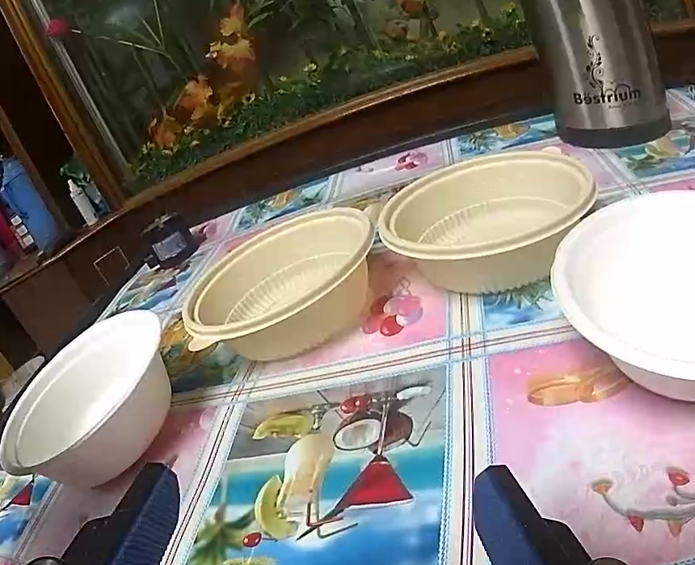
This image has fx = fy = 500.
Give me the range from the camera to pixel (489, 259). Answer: approx. 25.9 centimeters
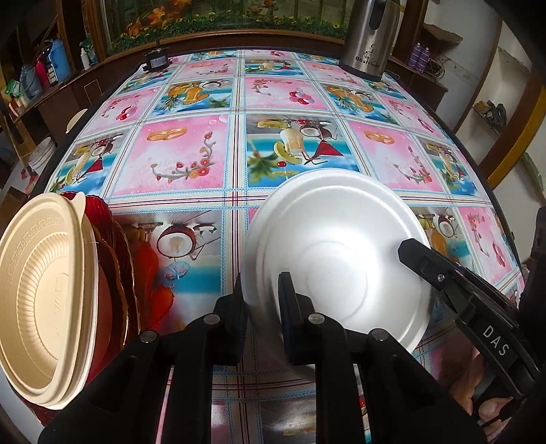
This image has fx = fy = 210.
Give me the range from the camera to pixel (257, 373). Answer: approx. 11.1 centimeters
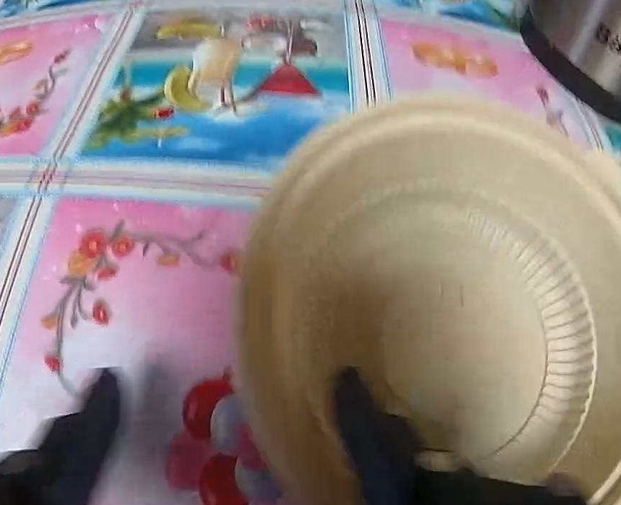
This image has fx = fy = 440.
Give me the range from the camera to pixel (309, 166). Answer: approx. 12.5 centimeters
